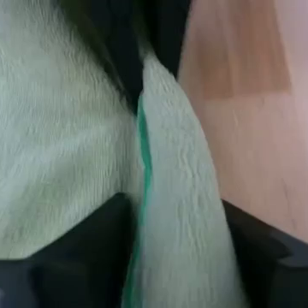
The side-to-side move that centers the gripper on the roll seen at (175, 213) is 0.3 cm to the right.
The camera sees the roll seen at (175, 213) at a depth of 9.0 cm.
